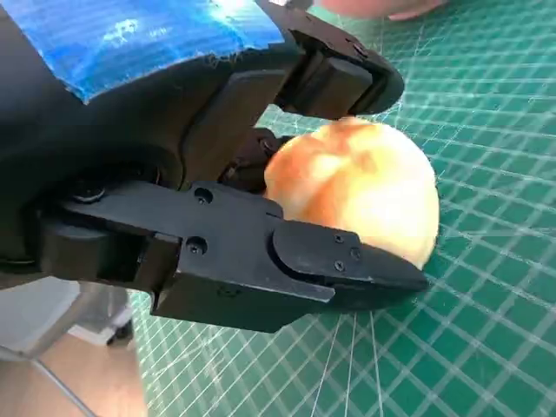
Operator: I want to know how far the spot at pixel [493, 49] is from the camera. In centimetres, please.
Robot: About 16.1cm.
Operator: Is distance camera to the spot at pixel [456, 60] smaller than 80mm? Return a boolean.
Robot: False
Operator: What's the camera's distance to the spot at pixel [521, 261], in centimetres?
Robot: It's roughly 9.7cm from the lens.
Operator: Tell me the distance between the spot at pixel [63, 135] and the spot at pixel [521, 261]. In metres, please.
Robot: Roughly 0.115m in a straight line.
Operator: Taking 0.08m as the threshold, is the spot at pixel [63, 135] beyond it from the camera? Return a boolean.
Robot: False
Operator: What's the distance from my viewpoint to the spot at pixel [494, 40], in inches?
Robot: About 6.5in.
